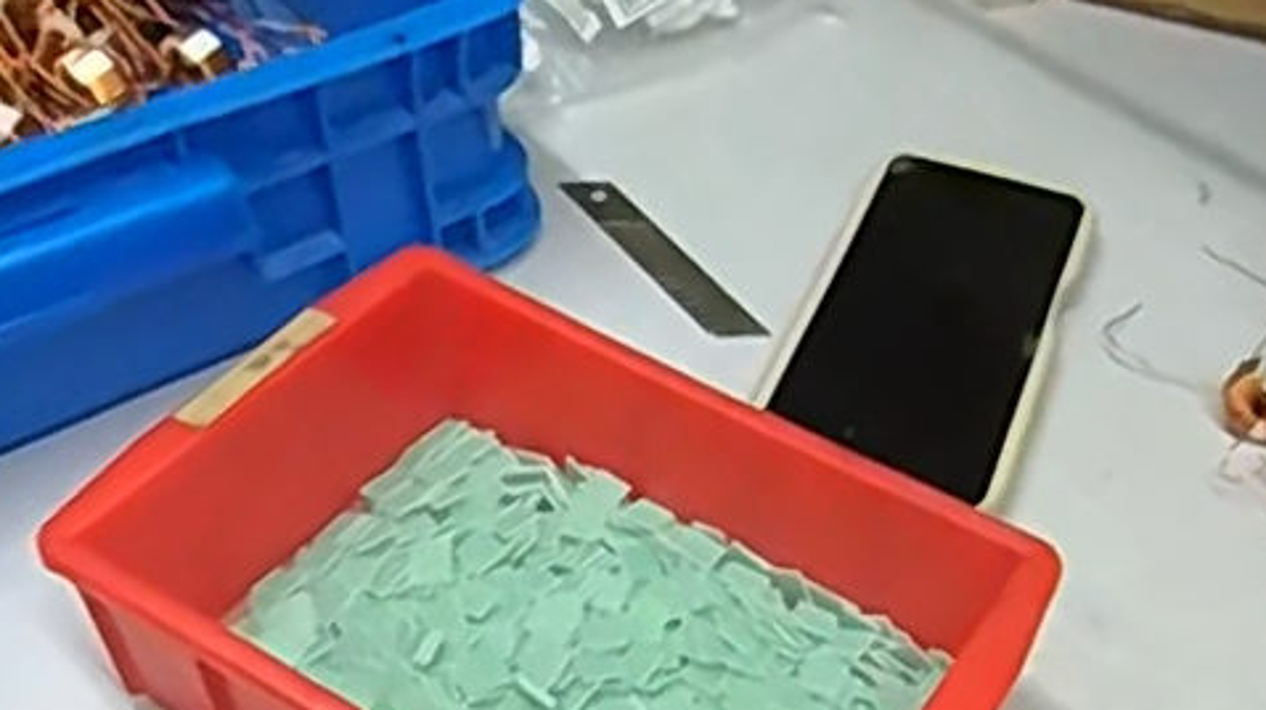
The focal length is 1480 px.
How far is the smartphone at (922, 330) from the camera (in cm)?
48.5
